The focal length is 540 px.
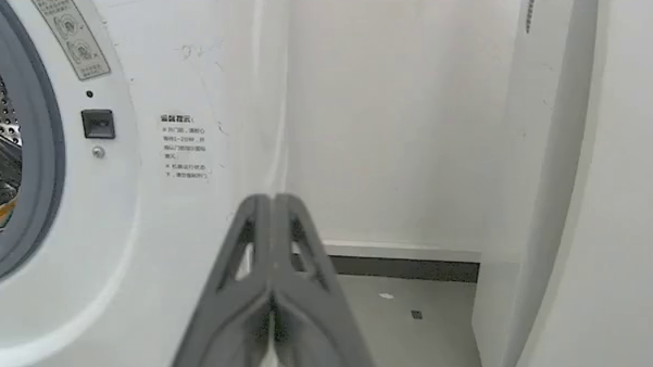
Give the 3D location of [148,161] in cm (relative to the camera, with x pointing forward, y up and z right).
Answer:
(36.3, 1.6, -12.4)

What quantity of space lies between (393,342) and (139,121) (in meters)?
0.65

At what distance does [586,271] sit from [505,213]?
0.14 meters

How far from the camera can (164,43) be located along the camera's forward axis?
0.33 metres

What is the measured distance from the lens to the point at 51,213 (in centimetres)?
41.1

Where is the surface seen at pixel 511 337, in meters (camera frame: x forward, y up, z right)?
(0.683, -0.187, 0.223)

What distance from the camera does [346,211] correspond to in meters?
0.97

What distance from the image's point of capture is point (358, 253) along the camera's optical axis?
3.316 feet

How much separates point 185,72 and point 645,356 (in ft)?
1.94

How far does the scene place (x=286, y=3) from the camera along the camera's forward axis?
0.77 m

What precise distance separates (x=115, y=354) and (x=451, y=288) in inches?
27.45

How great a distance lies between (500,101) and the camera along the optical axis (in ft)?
2.85

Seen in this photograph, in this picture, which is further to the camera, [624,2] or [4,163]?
[4,163]

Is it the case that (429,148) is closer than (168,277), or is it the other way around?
(168,277)

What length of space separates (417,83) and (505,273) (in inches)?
12.85

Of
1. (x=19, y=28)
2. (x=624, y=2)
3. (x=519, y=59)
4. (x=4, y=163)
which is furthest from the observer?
(x=4, y=163)

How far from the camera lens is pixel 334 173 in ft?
3.10

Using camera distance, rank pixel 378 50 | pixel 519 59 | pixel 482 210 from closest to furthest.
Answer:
pixel 519 59, pixel 378 50, pixel 482 210

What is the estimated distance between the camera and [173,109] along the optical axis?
34.6 centimetres

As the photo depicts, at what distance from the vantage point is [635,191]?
532 millimetres

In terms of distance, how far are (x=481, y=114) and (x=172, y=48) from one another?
64.7 centimetres

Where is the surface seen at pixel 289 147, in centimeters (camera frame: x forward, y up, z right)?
(92.4, 6.3, -6.4)
